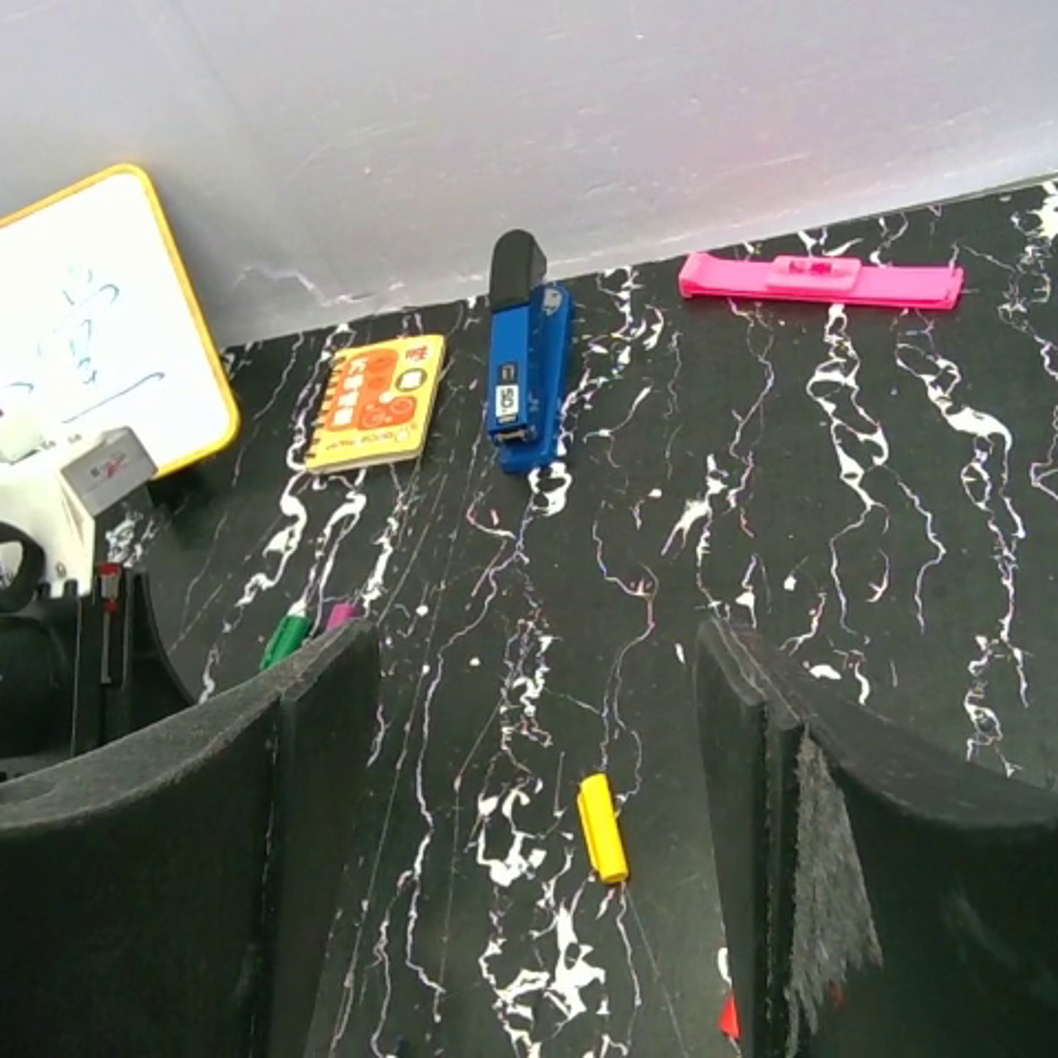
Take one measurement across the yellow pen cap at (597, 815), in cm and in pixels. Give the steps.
Real span ≈ 4.3 cm
Edge pixels: (588, 777), (613, 882)
Apparent span = √((613 - 588)² + (882 - 777)²) = 108 px
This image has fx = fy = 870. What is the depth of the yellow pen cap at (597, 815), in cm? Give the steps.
Distance from the camera = focal length × real span / apparent span = 870 × 4.3 / 108 = 34.6 cm
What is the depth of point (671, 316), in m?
0.528
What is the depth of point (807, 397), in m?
0.456
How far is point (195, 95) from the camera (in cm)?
54.2
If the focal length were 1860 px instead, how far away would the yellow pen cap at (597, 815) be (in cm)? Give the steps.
Distance from the camera = focal length × real span / apparent span = 1860 × 4.3 / 108 = 74.1 cm
